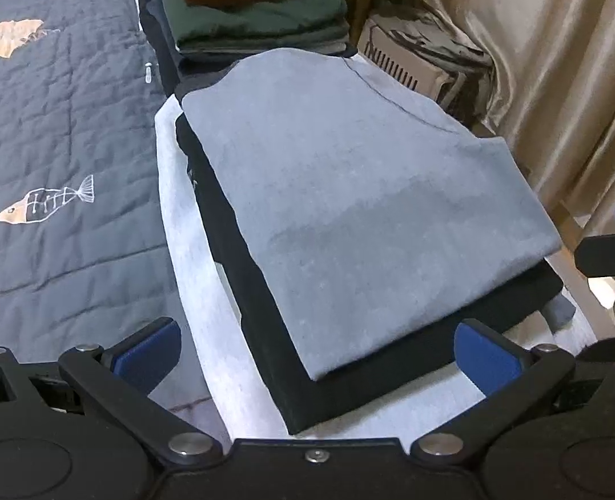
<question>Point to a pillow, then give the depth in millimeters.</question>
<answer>no pillow in this image</answer>
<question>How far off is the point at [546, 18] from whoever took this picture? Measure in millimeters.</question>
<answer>908</answer>
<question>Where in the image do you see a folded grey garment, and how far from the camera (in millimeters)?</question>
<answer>[362, 207], 309 millimetres</answer>
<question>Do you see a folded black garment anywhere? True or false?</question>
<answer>true</answer>
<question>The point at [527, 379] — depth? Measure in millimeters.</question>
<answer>80</answer>
